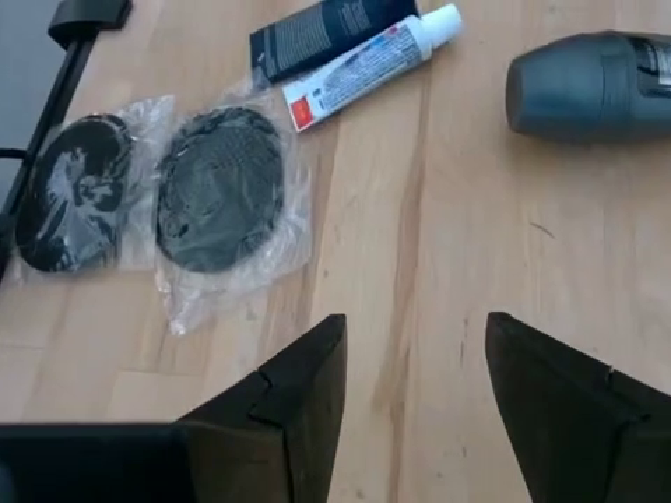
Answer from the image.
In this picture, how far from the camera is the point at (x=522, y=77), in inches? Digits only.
7.2
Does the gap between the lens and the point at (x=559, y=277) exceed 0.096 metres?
yes
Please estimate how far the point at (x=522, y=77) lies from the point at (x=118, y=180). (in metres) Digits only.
0.210
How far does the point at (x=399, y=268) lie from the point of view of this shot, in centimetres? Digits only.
20.8
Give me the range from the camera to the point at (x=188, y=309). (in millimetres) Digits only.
229
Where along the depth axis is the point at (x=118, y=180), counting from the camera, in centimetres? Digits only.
25.4
